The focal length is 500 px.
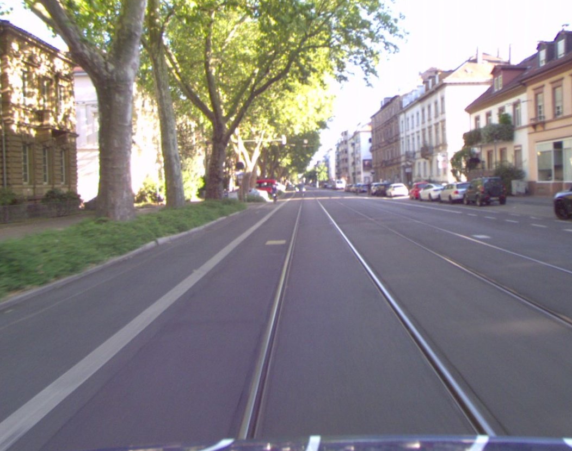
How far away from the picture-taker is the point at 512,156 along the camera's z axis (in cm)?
3707

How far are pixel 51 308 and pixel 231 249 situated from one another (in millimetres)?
5977

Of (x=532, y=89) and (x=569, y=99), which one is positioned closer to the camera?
(x=569, y=99)

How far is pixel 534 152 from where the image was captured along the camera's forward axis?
110 ft

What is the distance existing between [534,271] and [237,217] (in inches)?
762

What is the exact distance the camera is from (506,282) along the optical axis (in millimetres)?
7762

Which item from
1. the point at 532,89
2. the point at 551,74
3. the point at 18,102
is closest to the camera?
the point at 18,102

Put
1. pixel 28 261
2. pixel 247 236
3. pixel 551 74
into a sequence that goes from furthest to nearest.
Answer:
pixel 551 74 → pixel 247 236 → pixel 28 261

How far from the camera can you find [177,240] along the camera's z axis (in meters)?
15.8

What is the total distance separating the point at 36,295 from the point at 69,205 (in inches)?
860

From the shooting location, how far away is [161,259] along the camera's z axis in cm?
1204

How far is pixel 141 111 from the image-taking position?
50.2 metres

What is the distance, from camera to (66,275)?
9.09 metres

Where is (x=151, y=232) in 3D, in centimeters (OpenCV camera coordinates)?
(-368, 16, 1407)

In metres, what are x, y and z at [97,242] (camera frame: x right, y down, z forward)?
(-4.36, 0.34, 11.95)

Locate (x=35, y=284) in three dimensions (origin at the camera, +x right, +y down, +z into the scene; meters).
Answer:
(-3.96, 0.91, 8.27)

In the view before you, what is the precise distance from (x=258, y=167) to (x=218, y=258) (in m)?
48.7

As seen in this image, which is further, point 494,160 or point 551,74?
point 494,160

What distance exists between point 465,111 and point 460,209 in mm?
28985

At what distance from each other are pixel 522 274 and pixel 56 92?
31.2 meters

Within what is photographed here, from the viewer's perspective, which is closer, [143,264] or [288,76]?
[143,264]

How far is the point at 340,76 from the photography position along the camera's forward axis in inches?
1084

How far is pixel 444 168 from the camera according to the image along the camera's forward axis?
179 feet
